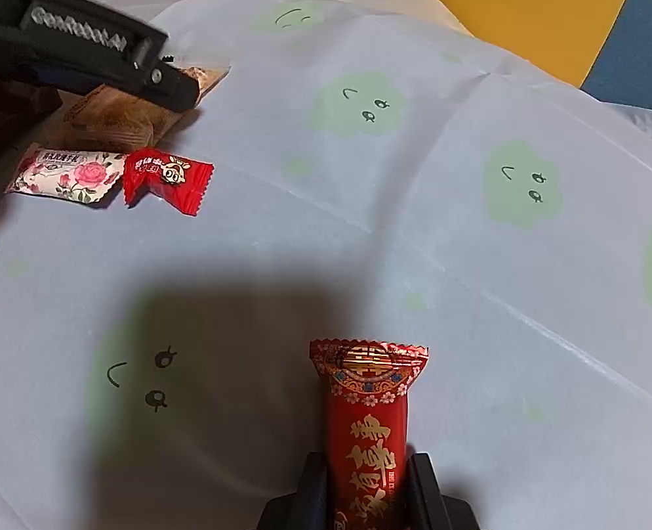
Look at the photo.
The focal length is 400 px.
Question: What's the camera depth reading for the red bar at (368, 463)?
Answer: I'd estimate 9.8 centimetres.

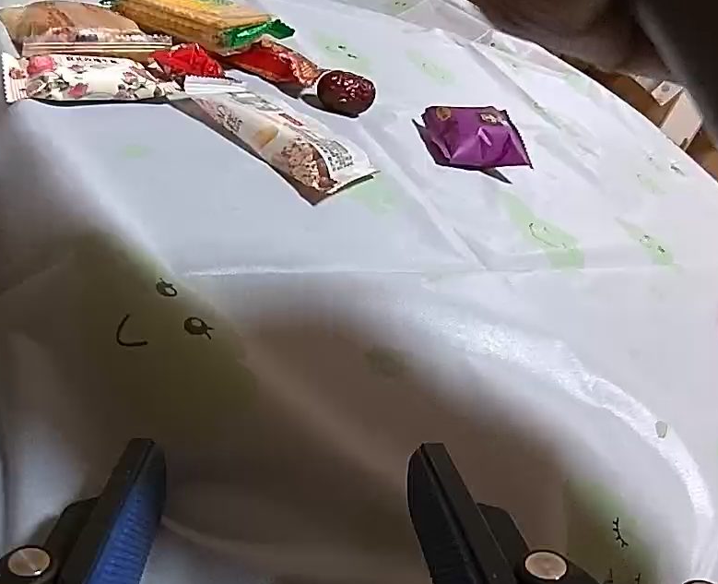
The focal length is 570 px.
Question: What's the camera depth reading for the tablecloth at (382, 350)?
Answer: I'd estimate 18.2 centimetres.

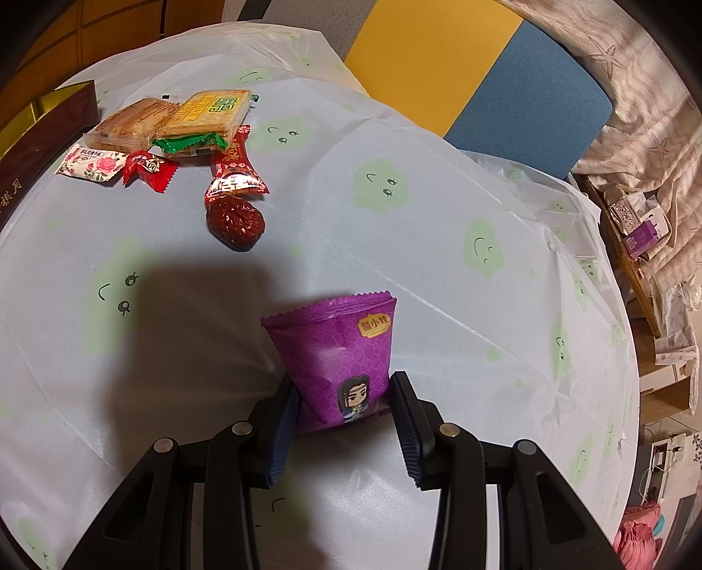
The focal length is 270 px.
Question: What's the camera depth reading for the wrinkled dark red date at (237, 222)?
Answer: I'd estimate 11.9 centimetres.

